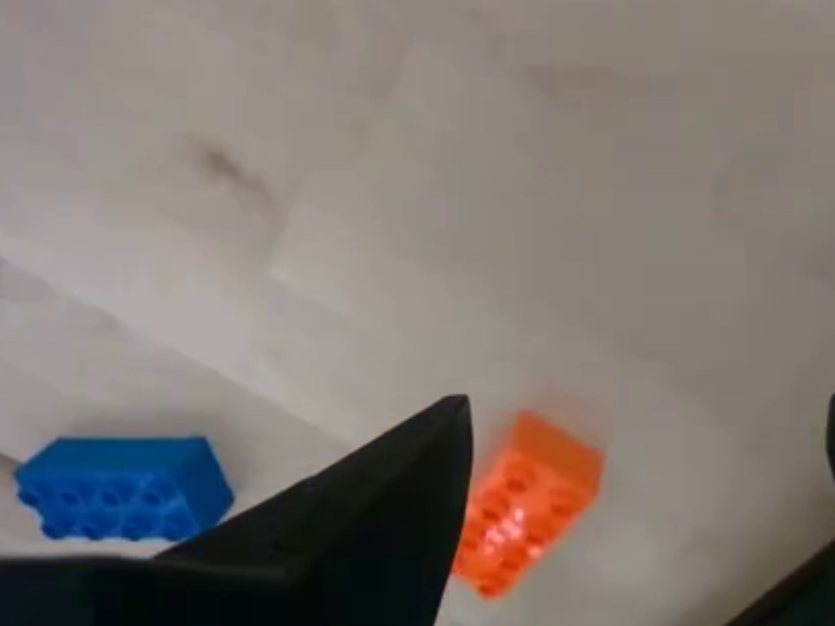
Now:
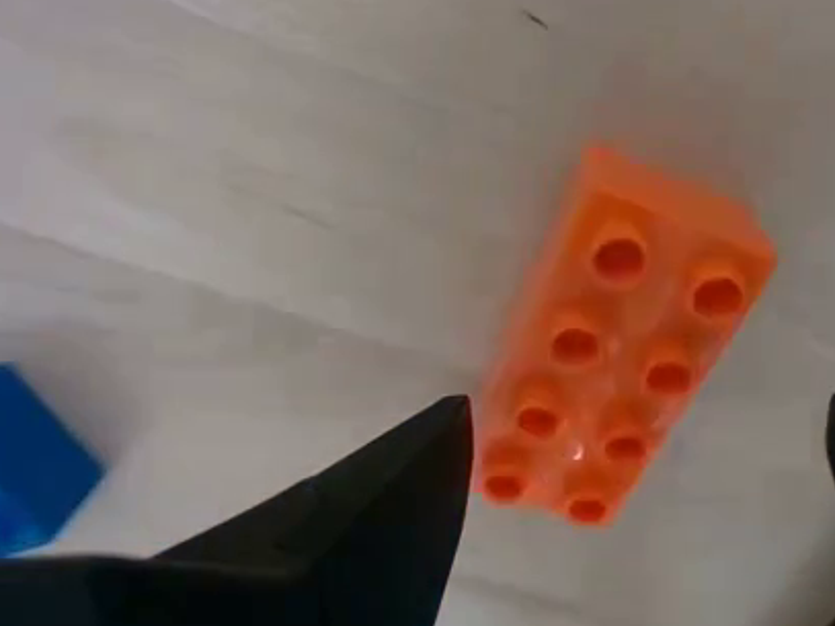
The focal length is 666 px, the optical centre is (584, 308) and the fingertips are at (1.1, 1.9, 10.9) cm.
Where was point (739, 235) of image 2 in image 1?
[575, 477]
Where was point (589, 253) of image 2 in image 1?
[503, 480]
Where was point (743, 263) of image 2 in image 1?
[573, 498]
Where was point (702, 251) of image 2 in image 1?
[554, 491]
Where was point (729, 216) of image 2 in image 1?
[579, 468]
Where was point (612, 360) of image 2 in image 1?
[504, 526]
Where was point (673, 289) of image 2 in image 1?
[538, 503]
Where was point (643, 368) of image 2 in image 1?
[521, 532]
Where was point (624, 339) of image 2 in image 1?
[512, 519]
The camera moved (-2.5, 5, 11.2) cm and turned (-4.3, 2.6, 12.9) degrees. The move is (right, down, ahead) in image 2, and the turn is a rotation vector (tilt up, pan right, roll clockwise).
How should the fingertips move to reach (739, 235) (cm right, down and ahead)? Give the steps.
Same point in image 1: (575, 477)
Lens distortion: small
Corrected for the turn = (575, 477) rotated by (4.3, -2.6, -12.9) degrees = (577, 426)
Disparity in y = 426 - 235 = 191 px
Pixels from centre = 426 - 308 = 118 px
Depth = (focal length × move down - pixels from centre × move ahead) / disparity = (666 × 5 - 118 × 11.2) / 191 = (3330 - 1321.6) / 191 = 2008.4 / 191 = 10.5 cm
Right of the camera = (x - centre x) × depth / focal length = (739 - 584) × 10.5 / 666 = 2.4 cm
Down from the camera = (y - centre y) × depth / focal length = (235 - 308) × 10.5 / 666 = -1.2 cm
From the fingertips = (right, down, depth) - fingertips = (2.4, -1.2, 10.5) - (1.1, 1.9, 10.9) = (1.3, -3.1, -0.4) cm
Is that point where the fingertips would close? no
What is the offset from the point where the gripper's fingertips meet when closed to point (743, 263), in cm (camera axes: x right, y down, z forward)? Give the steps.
Same point in image 1: (573, 498)
Lens distortion: small
Corrected for the turn = (573, 498) rotated by (4.3, -2.6, -12.9) degrees = (580, 447)
Disparity in y = 447 - 263 = 184 px
Pixels from centre = 447 - 308 = 139 px
Depth = (focal length × move down - pixels from centre × move ahead) / disparity = (666 × 5 - 139 × 11.2) / 184 = (3330 - 1556.8) / 184 = 1773.2 / 184 = 9.6 cm
Right of the camera = (x - centre x) × depth / focal length = (743 - 584) × 9.6 / 666 = 2.3 cm
Down from the camera = (y - centre y) × depth / focal length = (263 - 308) × 9.6 / 666 = -0.6 cm
From the fingertips = (right, down, depth) - fingertips = (2.3, -0.6, 9.6) - (1.1, 1.9, 10.9) = (1.2, -2.5, -1.3) cm
Is that point where the fingertips would close? no
